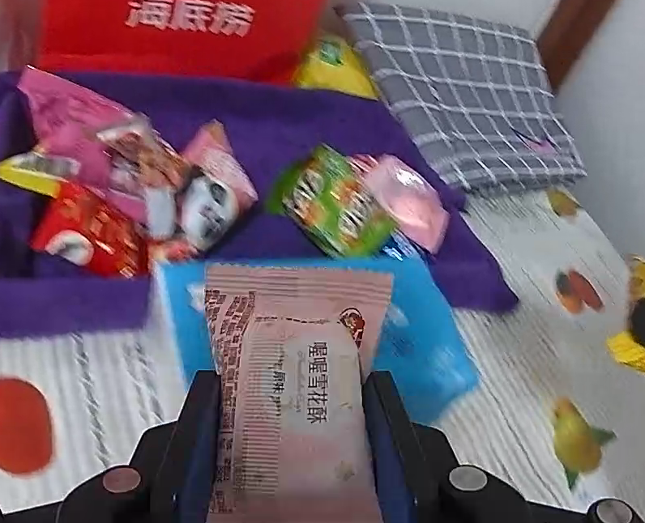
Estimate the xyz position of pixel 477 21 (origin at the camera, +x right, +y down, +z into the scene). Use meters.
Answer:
(0.202, -0.304, 0.563)

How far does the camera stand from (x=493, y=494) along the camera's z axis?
7.1 cm

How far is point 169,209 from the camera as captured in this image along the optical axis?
10.13 inches

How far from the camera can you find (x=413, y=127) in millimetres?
442

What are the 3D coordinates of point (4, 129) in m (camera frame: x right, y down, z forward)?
(-0.203, -0.086, 0.266)

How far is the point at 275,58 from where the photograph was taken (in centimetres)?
39.9

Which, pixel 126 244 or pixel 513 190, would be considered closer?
pixel 126 244

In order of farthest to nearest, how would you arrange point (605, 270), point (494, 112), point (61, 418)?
point (494, 112) → point (605, 270) → point (61, 418)

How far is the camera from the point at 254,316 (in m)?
0.130

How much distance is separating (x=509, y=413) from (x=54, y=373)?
28.2 cm

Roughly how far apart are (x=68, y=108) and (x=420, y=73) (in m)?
0.367

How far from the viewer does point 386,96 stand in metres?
0.452

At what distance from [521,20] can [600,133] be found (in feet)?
0.679

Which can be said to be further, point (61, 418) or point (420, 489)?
point (61, 418)

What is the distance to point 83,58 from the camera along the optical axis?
0.325 m

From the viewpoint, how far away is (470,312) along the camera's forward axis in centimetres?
36.4

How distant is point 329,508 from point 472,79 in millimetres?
549

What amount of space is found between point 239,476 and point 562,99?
0.787 m

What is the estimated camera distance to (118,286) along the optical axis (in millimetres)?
229

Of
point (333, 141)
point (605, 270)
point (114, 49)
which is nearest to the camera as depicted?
point (114, 49)

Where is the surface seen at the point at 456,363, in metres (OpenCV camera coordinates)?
(0.069, 0.052, 0.245)

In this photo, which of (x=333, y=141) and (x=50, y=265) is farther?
(x=333, y=141)

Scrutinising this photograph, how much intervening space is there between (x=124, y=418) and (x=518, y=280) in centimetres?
33.6
